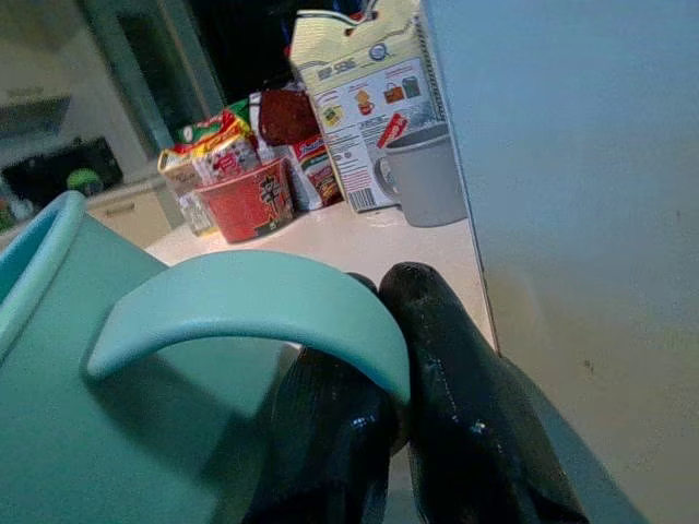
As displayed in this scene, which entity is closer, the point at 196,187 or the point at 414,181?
the point at 414,181

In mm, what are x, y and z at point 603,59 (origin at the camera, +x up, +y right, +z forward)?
(43, 56, 95)

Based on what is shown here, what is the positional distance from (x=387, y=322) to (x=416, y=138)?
414 millimetres

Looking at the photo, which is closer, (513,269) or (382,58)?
(513,269)

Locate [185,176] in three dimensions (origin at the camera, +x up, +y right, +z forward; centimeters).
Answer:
(12.4, -24.9, 66.5)

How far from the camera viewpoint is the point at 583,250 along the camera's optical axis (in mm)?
115

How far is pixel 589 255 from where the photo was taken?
4.55 inches

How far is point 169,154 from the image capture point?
26.86 inches

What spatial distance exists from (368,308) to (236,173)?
628mm

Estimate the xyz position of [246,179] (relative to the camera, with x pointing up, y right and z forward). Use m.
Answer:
(0.098, -0.128, 0.545)

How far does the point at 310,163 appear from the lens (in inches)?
23.21

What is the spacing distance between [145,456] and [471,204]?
0.095 meters

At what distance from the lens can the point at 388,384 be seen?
2.40 inches

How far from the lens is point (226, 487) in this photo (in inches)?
3.11

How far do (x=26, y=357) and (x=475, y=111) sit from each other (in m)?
0.103

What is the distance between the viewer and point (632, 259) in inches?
4.43

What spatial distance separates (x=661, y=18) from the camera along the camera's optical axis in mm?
89

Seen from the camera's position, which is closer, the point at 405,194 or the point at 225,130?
the point at 405,194

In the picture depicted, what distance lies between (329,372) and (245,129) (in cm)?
65.0

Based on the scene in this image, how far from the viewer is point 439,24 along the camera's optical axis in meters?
0.102

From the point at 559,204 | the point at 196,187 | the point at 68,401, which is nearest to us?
the point at 68,401

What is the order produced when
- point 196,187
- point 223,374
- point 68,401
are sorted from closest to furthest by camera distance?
point 68,401, point 223,374, point 196,187

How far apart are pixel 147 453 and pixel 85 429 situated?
11 millimetres
